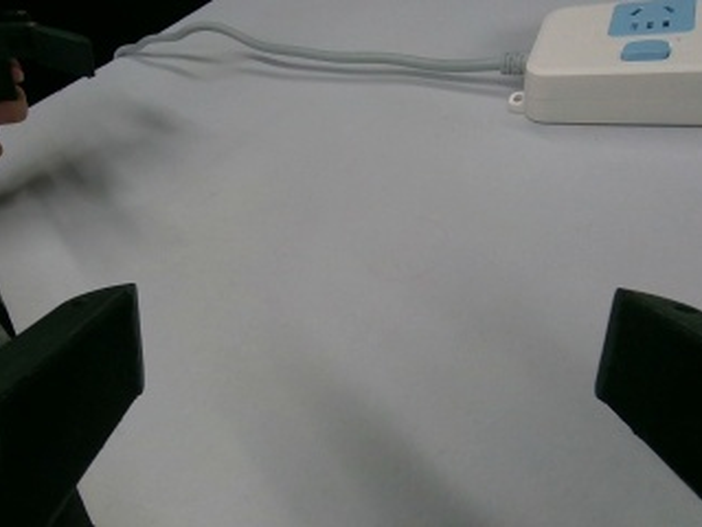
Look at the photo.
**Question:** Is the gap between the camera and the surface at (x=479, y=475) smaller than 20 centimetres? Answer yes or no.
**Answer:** yes

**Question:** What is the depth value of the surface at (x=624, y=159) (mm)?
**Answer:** 220 millimetres

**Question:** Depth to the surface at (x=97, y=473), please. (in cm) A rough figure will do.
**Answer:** 18 centimetres

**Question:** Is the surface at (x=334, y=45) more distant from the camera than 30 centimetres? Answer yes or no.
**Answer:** yes

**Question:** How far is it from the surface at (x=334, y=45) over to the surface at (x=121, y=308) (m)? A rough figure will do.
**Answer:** 0.35 metres

